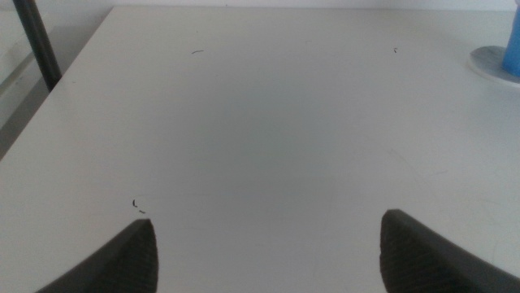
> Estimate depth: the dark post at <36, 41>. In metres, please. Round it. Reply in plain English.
The dark post at <36, 41> lies at roughly 0.38 m from the camera.
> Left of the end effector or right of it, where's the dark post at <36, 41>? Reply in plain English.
From the hand's current position, the dark post at <36, 41> is to the left.
